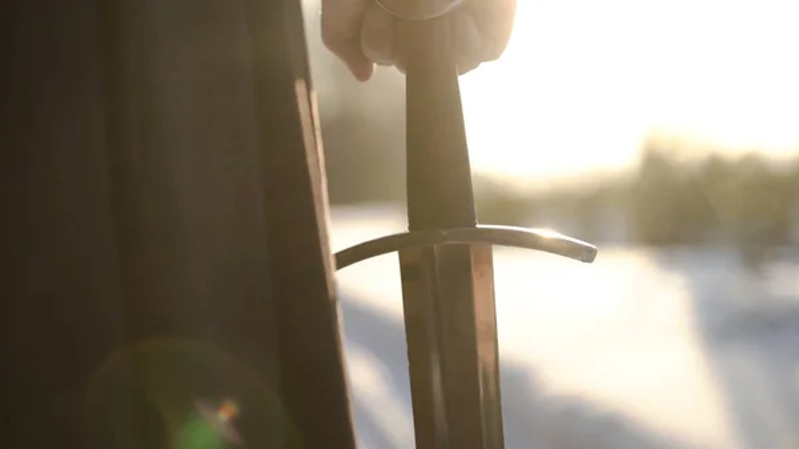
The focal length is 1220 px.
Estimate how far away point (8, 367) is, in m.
0.654
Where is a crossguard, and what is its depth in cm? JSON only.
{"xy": [469, 236], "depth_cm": 78.4}
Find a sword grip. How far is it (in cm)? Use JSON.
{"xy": [434, 132], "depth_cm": 81.6}
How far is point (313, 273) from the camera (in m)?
0.696
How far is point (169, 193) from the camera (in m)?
0.673
